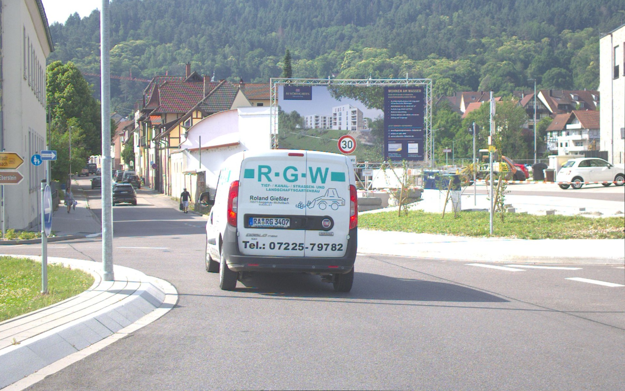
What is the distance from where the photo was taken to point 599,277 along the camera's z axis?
17.5m

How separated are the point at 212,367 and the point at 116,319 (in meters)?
2.09

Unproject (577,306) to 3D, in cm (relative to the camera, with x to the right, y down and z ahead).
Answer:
(335, 143, 1400)

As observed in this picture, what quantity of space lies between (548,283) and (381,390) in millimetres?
9217

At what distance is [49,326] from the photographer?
9.76 metres

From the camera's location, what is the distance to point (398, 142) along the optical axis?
148ft

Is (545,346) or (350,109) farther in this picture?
(350,109)

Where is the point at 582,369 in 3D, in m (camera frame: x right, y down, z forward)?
(2.23, 1.44, 9.13)

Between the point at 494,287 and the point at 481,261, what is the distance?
4642 mm

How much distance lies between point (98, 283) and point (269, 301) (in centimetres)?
219

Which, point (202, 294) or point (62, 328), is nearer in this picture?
point (62, 328)

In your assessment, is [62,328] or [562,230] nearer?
[62,328]

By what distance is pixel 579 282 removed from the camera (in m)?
17.0

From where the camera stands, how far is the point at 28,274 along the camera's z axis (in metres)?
16.9

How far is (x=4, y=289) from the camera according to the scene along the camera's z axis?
50.5 ft

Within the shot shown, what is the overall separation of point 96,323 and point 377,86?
117 feet

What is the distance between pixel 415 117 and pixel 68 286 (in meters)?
31.9

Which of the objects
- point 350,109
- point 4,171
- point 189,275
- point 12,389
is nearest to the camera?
point 12,389

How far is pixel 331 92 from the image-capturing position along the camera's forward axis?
147 feet

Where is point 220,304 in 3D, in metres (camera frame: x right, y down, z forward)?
(-1.05, 1.31, 13.03)

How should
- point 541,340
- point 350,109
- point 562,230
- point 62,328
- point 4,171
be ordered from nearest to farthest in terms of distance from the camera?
point 62,328 → point 541,340 → point 562,230 → point 4,171 → point 350,109

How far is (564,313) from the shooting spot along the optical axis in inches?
519

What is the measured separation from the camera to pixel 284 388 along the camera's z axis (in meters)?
7.97
